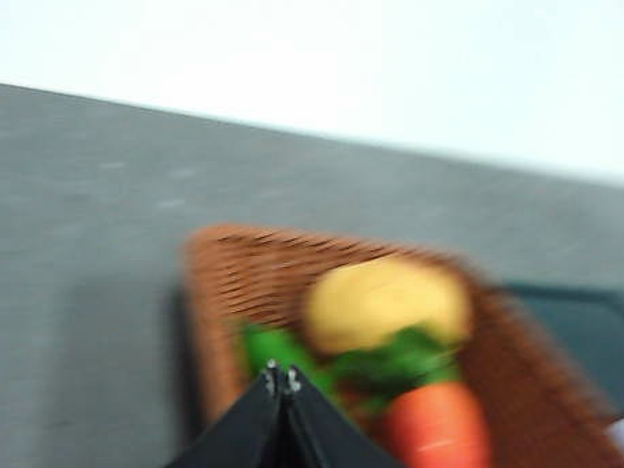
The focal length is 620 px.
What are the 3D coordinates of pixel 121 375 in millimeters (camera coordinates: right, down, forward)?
(-100, 75, 321)

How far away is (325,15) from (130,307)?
1.683 ft

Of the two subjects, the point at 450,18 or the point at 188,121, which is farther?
the point at 450,18

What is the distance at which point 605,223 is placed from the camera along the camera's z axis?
0.860 metres

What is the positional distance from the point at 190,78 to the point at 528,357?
21.55 inches

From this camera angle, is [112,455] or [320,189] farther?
[320,189]

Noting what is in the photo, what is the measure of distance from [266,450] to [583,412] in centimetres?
25.8

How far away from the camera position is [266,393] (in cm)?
11.4

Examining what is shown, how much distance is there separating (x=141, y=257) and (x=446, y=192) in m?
0.461

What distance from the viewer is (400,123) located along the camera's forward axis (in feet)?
2.879

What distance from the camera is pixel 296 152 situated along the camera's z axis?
2.492 ft

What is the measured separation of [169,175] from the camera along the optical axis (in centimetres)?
58.3

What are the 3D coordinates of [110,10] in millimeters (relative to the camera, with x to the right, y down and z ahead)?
(-221, -245, 685)

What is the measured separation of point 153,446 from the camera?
0.936 ft

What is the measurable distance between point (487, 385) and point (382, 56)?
56.0cm

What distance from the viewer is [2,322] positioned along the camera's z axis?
0.331 meters

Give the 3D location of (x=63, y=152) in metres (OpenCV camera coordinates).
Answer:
(-0.225, -0.074, 0.560)

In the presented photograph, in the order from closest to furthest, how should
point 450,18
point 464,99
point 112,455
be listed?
1. point 112,455
2. point 450,18
3. point 464,99

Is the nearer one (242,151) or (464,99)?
(242,151)

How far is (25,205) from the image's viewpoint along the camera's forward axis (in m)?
0.453

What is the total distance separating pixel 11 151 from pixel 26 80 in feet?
0.647

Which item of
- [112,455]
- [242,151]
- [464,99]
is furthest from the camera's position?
[464,99]

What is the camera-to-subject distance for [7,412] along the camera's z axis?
0.277 meters
